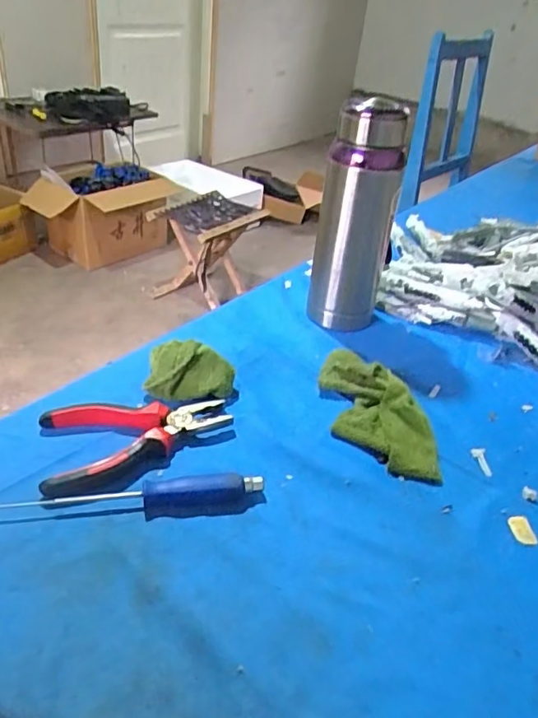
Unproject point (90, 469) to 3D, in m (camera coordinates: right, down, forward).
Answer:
(-0.134, 0.083, 0.427)

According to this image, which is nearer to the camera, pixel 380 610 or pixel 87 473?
pixel 380 610

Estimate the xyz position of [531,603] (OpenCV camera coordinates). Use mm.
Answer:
(178, 166, 384)

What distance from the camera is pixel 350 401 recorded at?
1.787 ft

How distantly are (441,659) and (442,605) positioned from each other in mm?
38

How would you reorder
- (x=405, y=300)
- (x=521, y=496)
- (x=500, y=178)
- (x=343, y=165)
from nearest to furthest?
(x=521, y=496)
(x=343, y=165)
(x=405, y=300)
(x=500, y=178)

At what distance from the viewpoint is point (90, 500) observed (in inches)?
16.46

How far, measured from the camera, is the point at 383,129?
0.557 metres

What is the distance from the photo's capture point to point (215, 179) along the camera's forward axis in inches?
103.68

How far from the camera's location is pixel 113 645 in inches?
13.41

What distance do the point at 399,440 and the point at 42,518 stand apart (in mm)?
296

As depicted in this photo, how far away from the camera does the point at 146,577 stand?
1.246 feet

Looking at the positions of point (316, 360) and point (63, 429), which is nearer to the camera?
point (63, 429)

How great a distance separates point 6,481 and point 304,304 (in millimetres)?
393

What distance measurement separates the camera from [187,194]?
204.0 centimetres

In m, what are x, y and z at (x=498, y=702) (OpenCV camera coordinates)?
(0.134, 0.200, 0.331)

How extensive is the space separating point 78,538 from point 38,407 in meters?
0.145

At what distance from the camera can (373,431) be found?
0.511 metres

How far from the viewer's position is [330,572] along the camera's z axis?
1.296 feet

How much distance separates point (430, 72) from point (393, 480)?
1359 mm

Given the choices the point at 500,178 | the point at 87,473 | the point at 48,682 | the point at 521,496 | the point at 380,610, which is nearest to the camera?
the point at 48,682

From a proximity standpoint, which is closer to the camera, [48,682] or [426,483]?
[48,682]

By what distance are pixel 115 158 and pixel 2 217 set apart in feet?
2.395
